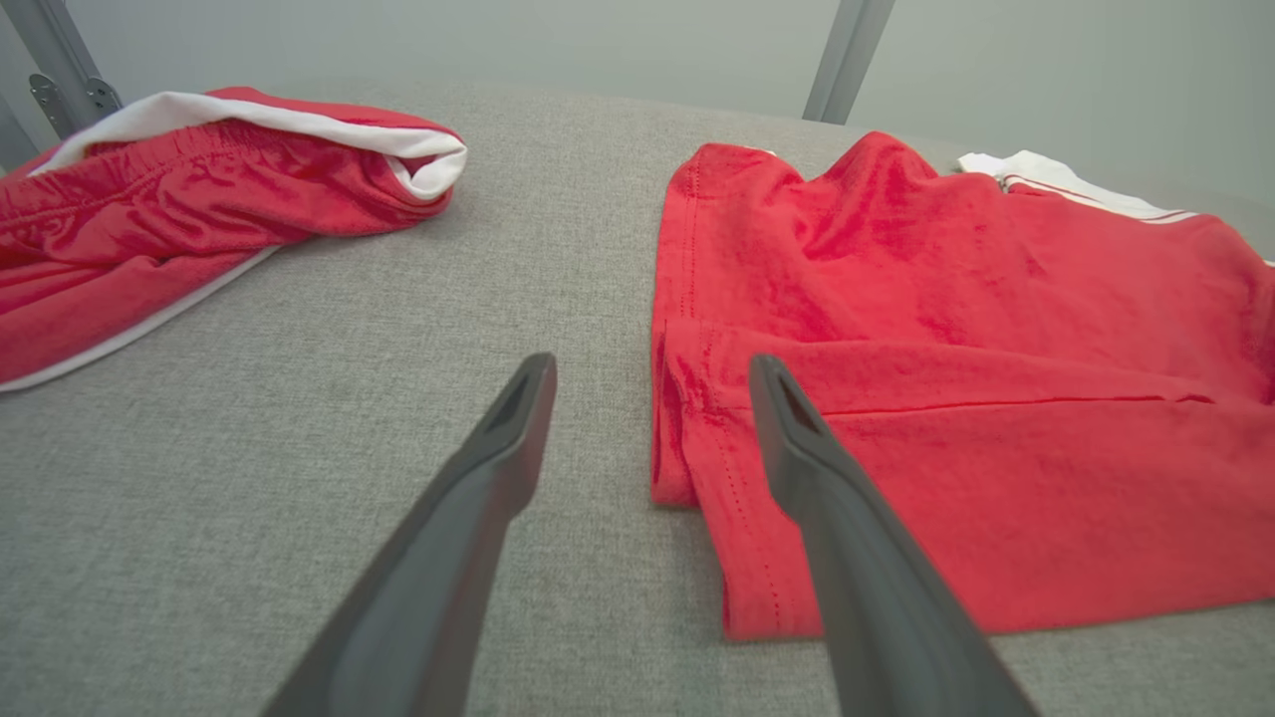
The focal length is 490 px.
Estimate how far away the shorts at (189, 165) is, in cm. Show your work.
Real size ~ 7.4 cm
Endpoints: (159, 94), (236, 276)
Size in the image = sqrt((236 - 159)**2 + (276 - 94)**2) = 198 px
Distance = focal length * real size / size in the image = 490 * 7.4 / 198 = 18.3 cm
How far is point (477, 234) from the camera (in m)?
0.223
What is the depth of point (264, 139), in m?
0.188
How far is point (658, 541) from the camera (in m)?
0.143
